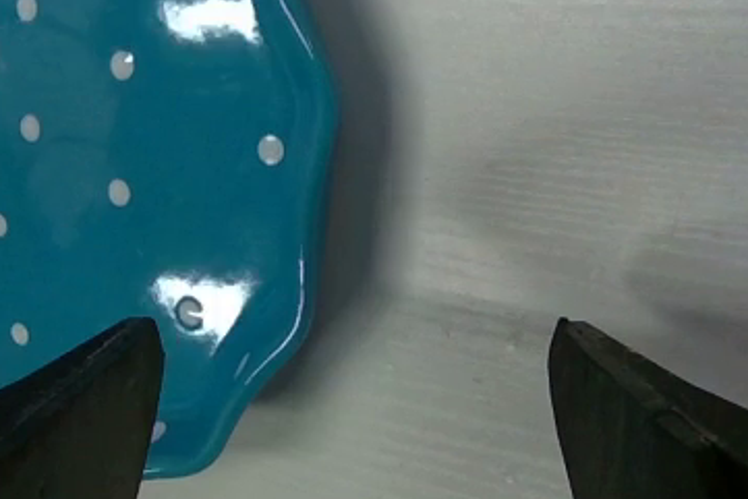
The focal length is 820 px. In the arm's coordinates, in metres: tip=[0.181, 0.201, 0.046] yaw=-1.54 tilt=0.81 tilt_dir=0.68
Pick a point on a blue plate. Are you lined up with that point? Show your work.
Blue plate: at (52, 81)
Where the gripper would land if lowered vertically: (463, 274)
Gap right in the picture ≈ -0.116 m
Gap up in the picture ≈ 0.043 m
Picture right, in the arm's axes = (cos(yaw), sin(yaw)) = (cos(-1.54), sin(-1.54)) = (0.031, -1.000)
Picture up, in the arm's axes = (-sin(yaw), cos(yaw)) = (1.000, 0.031)
Move = gap right · picture right + gap up · picture up = -0.116 · (0.031, -1.000) + 0.043 · (1.000, 0.031) = (0.039, 0.117) m
Goal = tip + move = (0.181, 0.201) + (0.039, 0.117) = (0.220, 0.318) m
Distance to move = √(0.039² + 0.117²) = 0.123 m
Lined up (within 0.02 m)? 0.123 ≥ 0.02, so no
